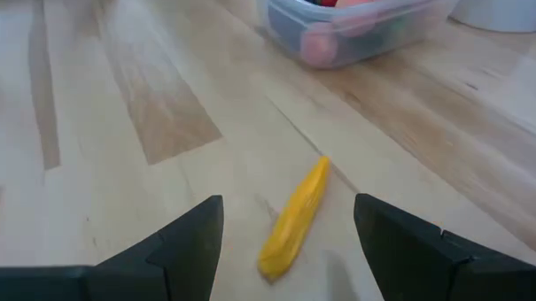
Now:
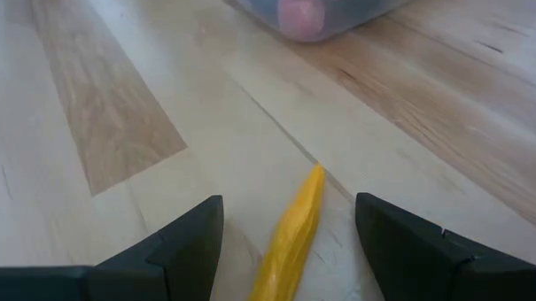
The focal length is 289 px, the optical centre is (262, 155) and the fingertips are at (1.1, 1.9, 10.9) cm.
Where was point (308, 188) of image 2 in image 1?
[317, 171]
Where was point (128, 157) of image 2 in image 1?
[177, 140]
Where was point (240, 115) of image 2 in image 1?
[265, 118]
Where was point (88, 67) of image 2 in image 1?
[143, 72]
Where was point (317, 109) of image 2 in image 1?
[328, 120]
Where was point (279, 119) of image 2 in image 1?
[297, 123]
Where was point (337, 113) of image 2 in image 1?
[344, 124]
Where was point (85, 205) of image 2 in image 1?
[144, 171]
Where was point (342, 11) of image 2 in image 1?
[352, 47]
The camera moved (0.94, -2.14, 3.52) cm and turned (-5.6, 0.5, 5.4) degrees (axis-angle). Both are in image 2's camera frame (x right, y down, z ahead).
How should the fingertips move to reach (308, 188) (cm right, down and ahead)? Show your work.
Same point in image 1: (317, 171)
Lens distortion: small
Corrected for the turn = (317, 171) rotated by (5.6, -0.5, -5.4) degrees = (314, 138)
Shift in y = 138 - 188 = -50 px
Pixels from centre = 138 - 155 = -17 px
Depth = (focal length * move down - pixels from centre * move ahead) / shift = (289 * (-2.14) - (-17) * 3.52) / (-50) = (-618.46 - (-59.84)) / (-50) = -558.62 / (-50) = 11.2 cm
Right of the camera = (x - centre x) * depth / focal length = (308 - 262) * 11.2 / 289 = 1.8 cm
Down from the camera = (y - centre y) * depth / focal length = (188 - 155) * 11.2 / 289 = 1.3 cm
From the fingertips = (right, down, depth) - fingertips = (1.8, 1.3, 11.2) - (1.1, 1.9, 10.9) = (0.7, -0.6, 0.3) cm
Would closing now pinch that exact spot? yes
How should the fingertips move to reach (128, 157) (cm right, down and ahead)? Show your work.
Same point in image 1: (177, 140)
Lens distortion: small
Corrected for the turn = (177, 140) rotated by (5.6, -0.5, -5.4) degrees = (171, 120)
Shift in x = 171 - 128 = 43 px
Pixels from centre = 171 - 262 = -91 px
Depth = (focal length * move right - pixels from centre * move ahead) / shift = (289 * 0.94 - (-91) * 3.52) / 43 = (271.66 - (-320.32)) / 43 = 591.98 / 43 = 13.8 cm
Right of the camera = (x - centre x) * depth / focal length = (128 - 262) * 13.8 / 289 = -6.4 cm
Down from the camera = (y - centre y) * depth / focal length = (157 - 155) * 13.8 / 289 = 0.1 cm
From the fingertips = (right, down, depth) - fingertips = (-6.4, 0.1, 13.8) - (1.1, 1.9, 10.9) = (-7.5, -1.8, 2.9) cm
Would closing now pinch that exact spot? no
